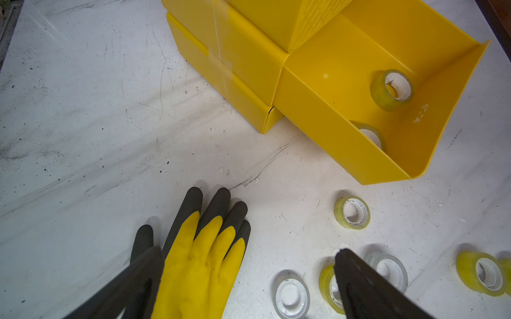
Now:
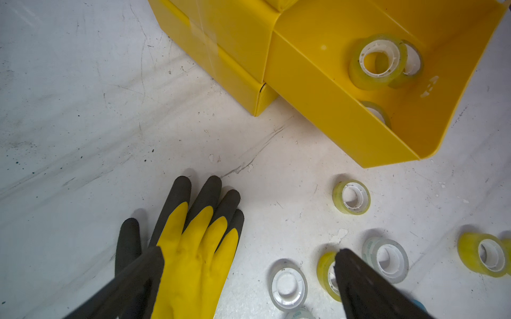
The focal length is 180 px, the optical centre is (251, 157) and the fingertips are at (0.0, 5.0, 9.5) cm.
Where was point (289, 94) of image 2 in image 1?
[295, 117]
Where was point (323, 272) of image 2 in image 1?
[325, 284]
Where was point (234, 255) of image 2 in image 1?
[240, 263]
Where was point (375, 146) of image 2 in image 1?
[371, 165]
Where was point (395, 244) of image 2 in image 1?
[395, 259]
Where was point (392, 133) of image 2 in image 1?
[384, 153]
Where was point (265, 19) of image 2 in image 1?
[276, 57]
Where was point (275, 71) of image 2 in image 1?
[283, 97]
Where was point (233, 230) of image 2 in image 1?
[240, 239]
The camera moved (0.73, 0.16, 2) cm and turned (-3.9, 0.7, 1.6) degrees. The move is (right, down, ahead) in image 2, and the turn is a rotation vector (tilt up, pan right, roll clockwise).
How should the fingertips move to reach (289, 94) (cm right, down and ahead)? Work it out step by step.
Same point in image 1: (295, 117)
Lens distortion: small
With the camera's turn undone = (295, 117) rotated by (3.9, -0.7, -1.6) degrees = (292, 103)
Shift in y = 103 - 94 = 9 px, too small to triangulate
Depth by eye: about 17.2 cm
Right of the camera: about 3.7 cm
Down from the camera: about -5.6 cm
Offset = (right, down, depth) - fingertips = (3.7, -5.6, 17.2) - (0.0, 5.0, 9.5) = (3.7, -10.6, 7.7) cm
Would closing now pinch that exact spot? no
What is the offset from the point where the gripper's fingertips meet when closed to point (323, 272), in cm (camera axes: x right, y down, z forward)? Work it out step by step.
Same point in image 1: (325, 284)
Lens distortion: small
With the camera's turn undone = (325, 284) rotated by (3.9, -0.7, -1.6) degrees = (322, 264)
Shift in y = 264 - 272 = -8 px, too small to triangulate
Depth by eye: about 21.3 cm
Right of the camera: about 8.5 cm
Down from the camera: about 12.9 cm
Offset = (right, down, depth) - fingertips = (8.5, 12.9, 21.3) - (0.0, 5.0, 9.5) = (8.5, 7.9, 11.8) cm
Would closing now pinch that exact spot? no
